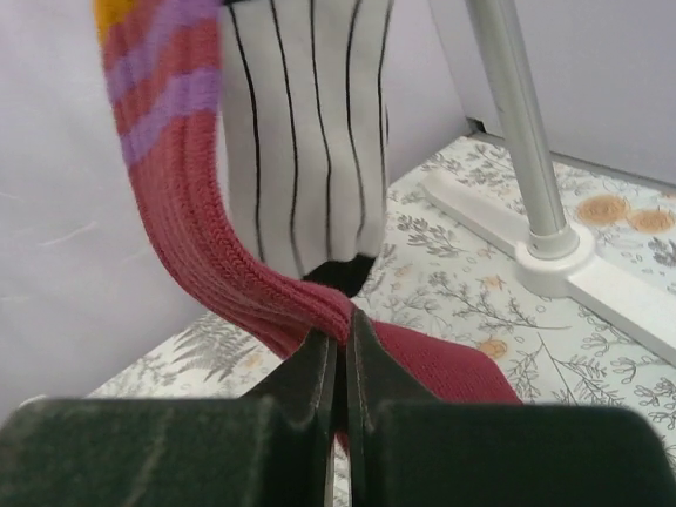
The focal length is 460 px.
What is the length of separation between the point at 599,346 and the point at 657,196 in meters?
0.157

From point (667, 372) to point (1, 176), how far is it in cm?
55.9

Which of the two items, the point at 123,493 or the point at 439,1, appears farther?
the point at 439,1

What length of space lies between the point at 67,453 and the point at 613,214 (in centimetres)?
41.9

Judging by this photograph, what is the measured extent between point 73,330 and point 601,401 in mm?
514

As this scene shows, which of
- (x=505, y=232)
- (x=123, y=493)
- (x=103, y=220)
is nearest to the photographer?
(x=123, y=493)

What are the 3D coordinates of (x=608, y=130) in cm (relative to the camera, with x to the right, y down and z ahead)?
(25.0, -11.3, 41.9)

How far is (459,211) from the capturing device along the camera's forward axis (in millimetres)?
435

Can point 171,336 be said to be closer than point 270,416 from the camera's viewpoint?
No

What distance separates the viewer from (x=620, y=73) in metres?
0.376

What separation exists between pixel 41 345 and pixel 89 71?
0.975 feet

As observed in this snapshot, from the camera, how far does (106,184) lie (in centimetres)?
47.6

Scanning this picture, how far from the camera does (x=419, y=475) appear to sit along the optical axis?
3.1cm

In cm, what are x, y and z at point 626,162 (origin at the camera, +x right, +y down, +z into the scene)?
(26.6, -8.4, 41.9)

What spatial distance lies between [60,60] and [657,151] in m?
0.534

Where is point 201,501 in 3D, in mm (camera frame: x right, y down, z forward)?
(-9, 16, 30)

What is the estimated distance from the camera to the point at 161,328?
0.547m

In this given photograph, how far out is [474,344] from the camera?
334mm

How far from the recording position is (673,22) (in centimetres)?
31.9

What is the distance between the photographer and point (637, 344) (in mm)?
279

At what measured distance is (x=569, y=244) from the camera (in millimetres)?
320

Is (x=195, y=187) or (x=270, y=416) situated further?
(x=195, y=187)

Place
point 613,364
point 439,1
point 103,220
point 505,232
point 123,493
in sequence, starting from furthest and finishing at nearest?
point 439,1 → point 103,220 → point 505,232 → point 613,364 → point 123,493
